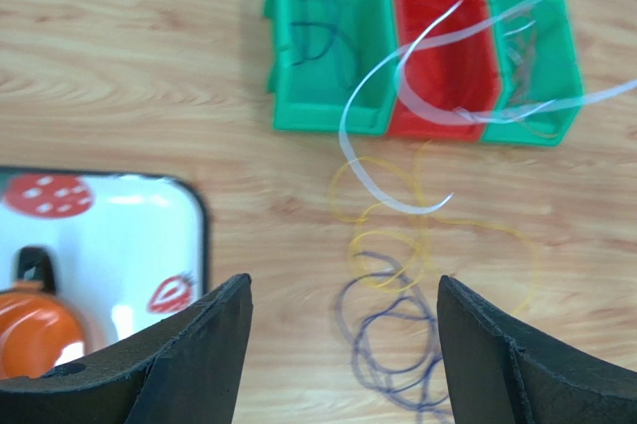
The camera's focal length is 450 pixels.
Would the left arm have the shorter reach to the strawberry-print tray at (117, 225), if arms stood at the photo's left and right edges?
yes
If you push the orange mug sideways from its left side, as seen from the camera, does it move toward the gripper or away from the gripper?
toward the gripper
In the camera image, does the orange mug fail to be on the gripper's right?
yes
